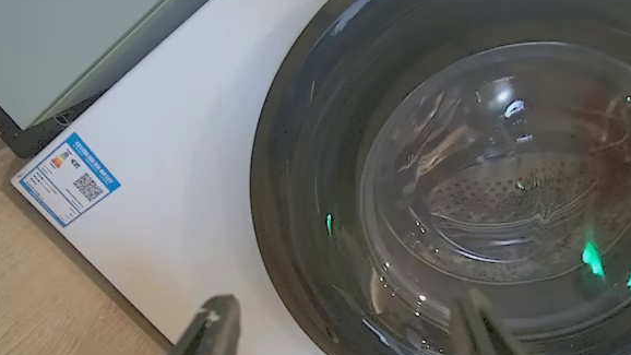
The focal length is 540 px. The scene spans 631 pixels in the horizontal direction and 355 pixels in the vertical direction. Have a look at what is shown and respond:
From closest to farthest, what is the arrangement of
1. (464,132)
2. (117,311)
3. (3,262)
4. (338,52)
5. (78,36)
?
1. (338,52)
2. (464,132)
3. (78,36)
4. (3,262)
5. (117,311)

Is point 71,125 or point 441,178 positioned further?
point 71,125

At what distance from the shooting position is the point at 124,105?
0.533 m

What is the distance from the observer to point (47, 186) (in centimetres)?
60.7

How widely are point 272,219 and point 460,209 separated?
18.2 cm

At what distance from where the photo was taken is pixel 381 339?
1.785ft

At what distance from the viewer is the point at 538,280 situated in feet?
1.708

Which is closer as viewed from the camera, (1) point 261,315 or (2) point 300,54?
(2) point 300,54

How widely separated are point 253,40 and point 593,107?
0.952ft

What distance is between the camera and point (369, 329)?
1.781 ft

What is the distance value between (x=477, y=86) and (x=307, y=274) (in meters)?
0.238

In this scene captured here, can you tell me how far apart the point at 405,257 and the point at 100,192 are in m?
0.330

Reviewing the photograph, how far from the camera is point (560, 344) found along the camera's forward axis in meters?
0.509

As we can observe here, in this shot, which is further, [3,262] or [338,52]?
[3,262]

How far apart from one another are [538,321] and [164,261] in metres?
0.411

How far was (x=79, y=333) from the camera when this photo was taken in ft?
2.015

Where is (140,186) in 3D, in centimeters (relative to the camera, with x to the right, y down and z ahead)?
(-18.0, 1.1, 57.1)

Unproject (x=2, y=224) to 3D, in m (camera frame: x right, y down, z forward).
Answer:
(-0.347, 0.054, 0.616)

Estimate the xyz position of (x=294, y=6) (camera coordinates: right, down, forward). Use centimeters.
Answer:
(-1.6, -13.6, 44.9)

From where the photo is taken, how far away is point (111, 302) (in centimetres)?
66.7

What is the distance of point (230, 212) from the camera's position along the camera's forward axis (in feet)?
1.816

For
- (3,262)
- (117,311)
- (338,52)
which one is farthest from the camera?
(117,311)
